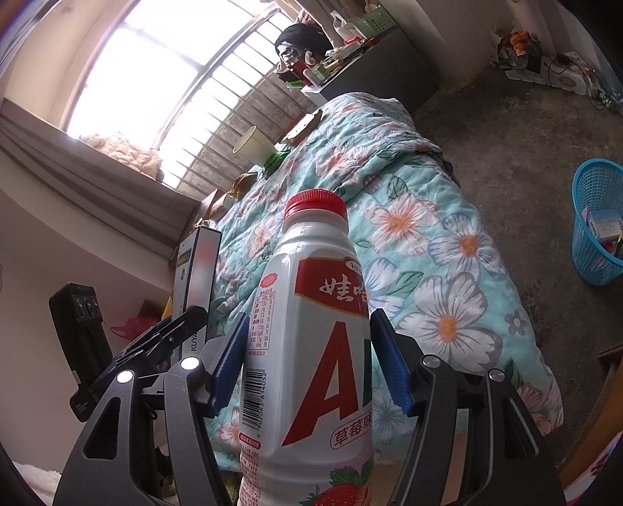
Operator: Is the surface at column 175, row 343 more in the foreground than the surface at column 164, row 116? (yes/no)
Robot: Yes
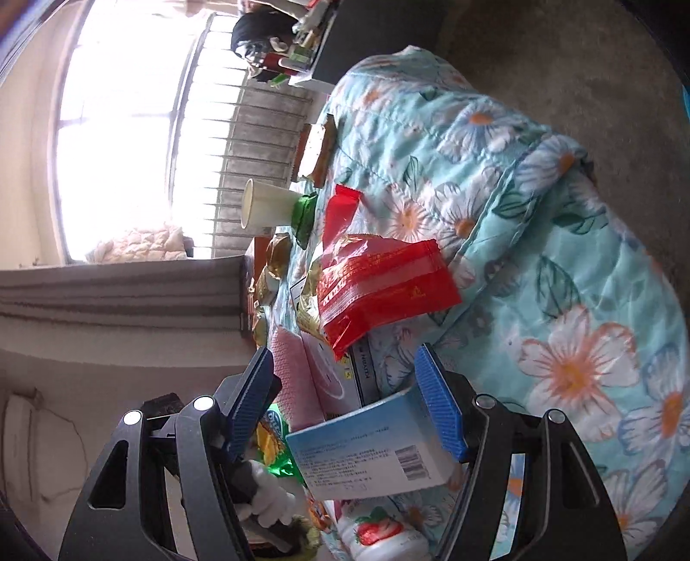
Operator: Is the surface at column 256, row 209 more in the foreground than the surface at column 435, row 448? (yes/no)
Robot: No
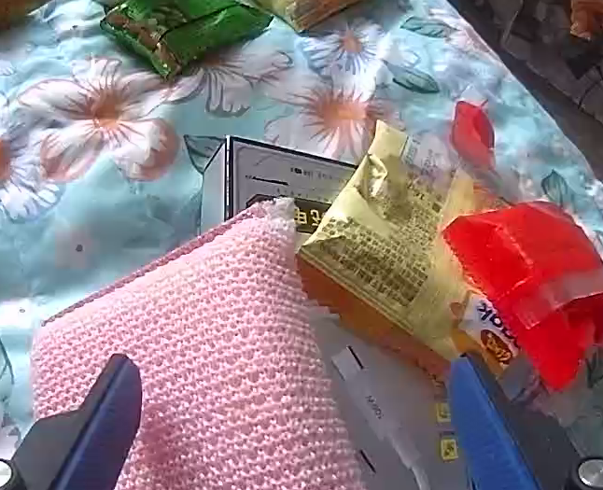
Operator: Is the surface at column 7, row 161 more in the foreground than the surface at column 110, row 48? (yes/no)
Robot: Yes
